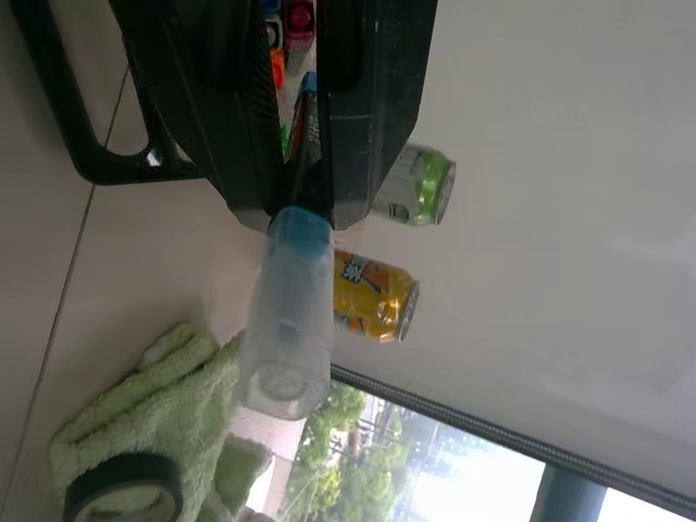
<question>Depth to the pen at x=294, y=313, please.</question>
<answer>roughly 7.0 cm</answer>
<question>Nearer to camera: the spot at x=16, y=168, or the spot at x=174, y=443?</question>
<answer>the spot at x=16, y=168</answer>
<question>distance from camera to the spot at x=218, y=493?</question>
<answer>roughly 27.9 cm</answer>
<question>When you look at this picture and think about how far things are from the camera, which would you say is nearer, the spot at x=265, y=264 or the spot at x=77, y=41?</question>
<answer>the spot at x=265, y=264</answer>
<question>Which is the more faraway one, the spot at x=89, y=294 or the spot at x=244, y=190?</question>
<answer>the spot at x=89, y=294</answer>
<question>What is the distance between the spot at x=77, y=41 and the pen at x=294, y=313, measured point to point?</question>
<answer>roughly 11.9 cm</answer>
